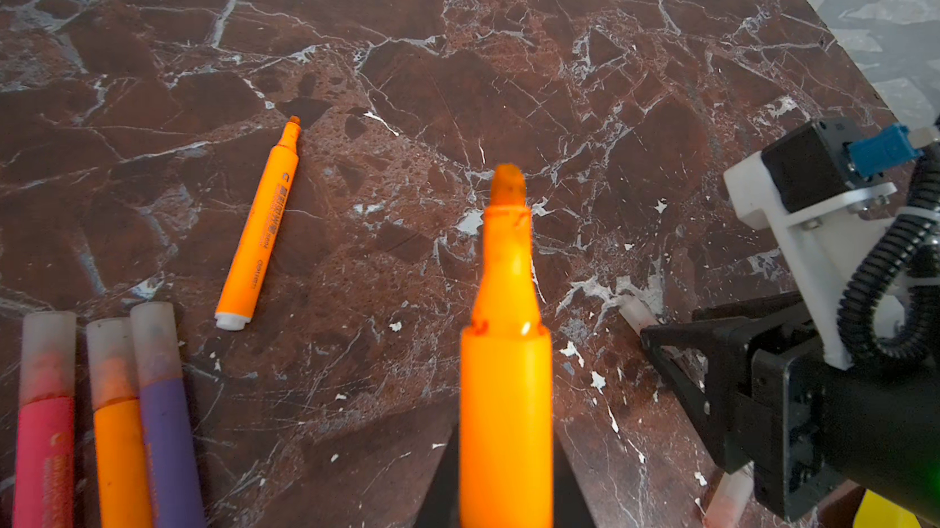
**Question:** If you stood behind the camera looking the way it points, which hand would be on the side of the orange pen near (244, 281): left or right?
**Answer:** left

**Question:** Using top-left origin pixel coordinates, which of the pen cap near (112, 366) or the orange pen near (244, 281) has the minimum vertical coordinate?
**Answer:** the orange pen

